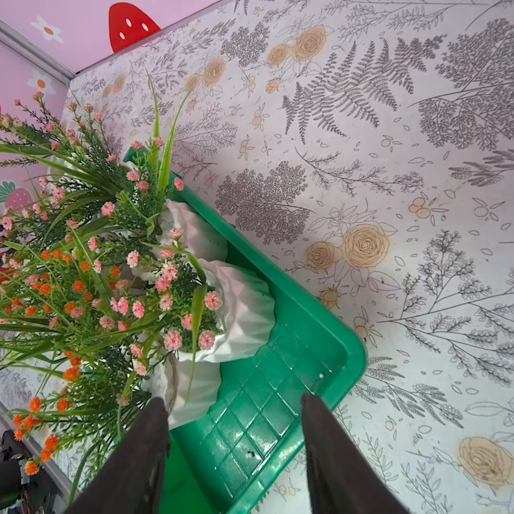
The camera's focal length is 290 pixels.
<question>Report the horizontal and vertical correction that brings the gripper in line with the green storage box at 233,450. In centimetres, please. Reply in plain English.</question>
<answer>Lining the jaws up with the green storage box at 233,450 requires a translation of 0.1 centimeters to the left and 21.2 centimeters down.</answer>
<question>The white pot at 247,311, left or right of the fingertips, and how much? In centimetres, please. Reply in plain English.</question>
<answer>The sideways correction needed to align the end effector with the white pot at 247,311 is 1.1 centimeters to the right.</answer>
<question>if the hand moves 21 centimeters straight ahead, does it still fall short of the green storage box at 233,450
(yes/no)</question>
<answer>no</answer>
<question>how far ahead of the gripper tips is the white pot at 247,311 along its axis
In centimetres, please. Reply in plain English.</question>
<answer>Counting only the direction the gripper points, the white pot at 247,311 is ahead of the jaw tips by 14.0 centimeters.</answer>
